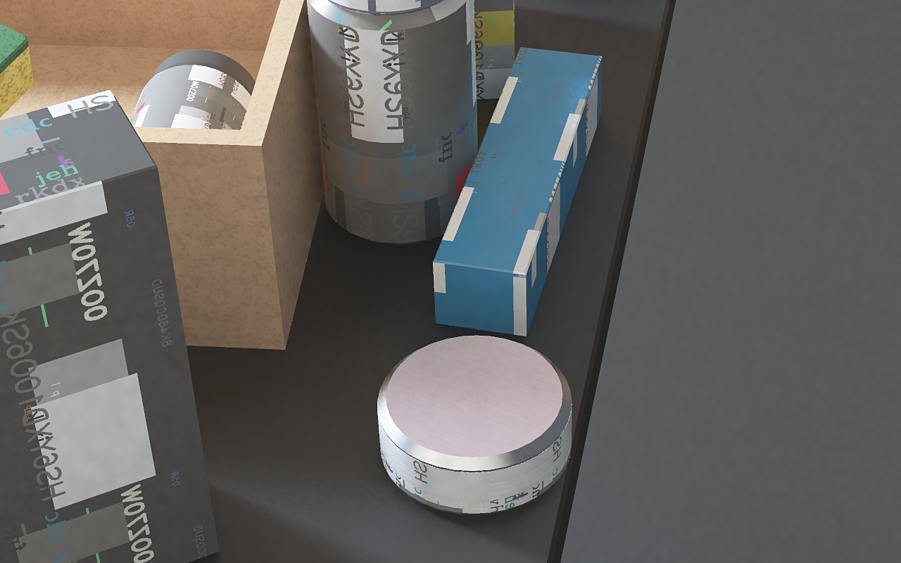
> Based on this photo, what's the distance between the box at pixel [518, 193] and the can at pixel [475, 424]?
My estimate is 156 millimetres.
> Based on this photo, what's the distance between the surface at [349, 198] and the surface at [722, 102]?
My estimate is 1366 millimetres.
> Based on this photo, what's the distance between the surface at [281, 333] and the surface at [210, 145]?
My estimate is 112 millimetres.
> Based on this photo, what's the distance between the surface at [645, 316] and the surface at [758, 149]?
My estimate is 318 millimetres.
